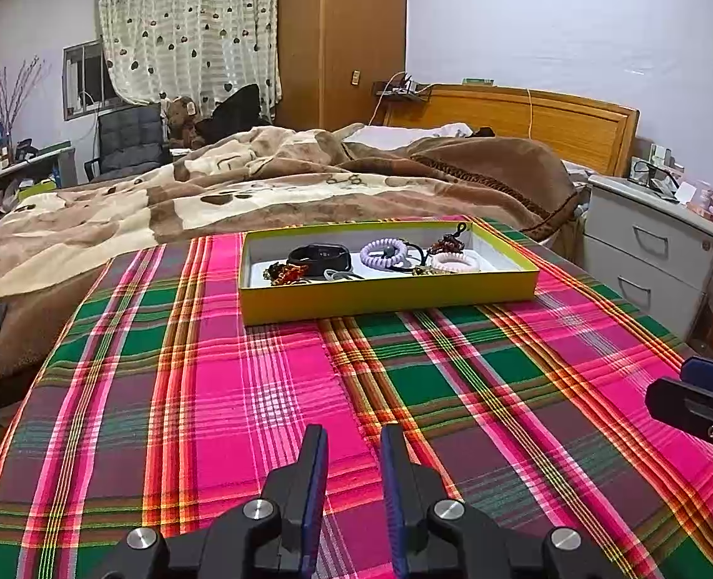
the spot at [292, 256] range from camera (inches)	16.0
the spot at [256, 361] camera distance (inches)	10.3
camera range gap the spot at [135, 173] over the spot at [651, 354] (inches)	62.9
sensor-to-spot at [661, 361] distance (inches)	10.6
